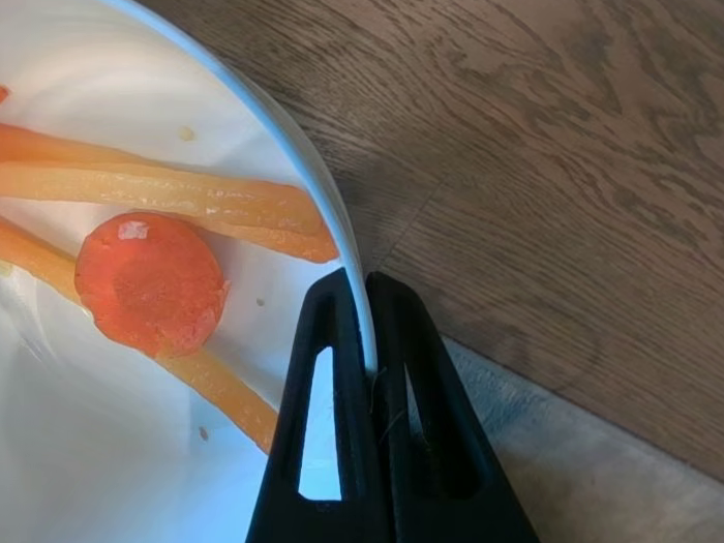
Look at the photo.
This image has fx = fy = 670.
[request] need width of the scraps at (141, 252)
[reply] approximately 3.2 cm
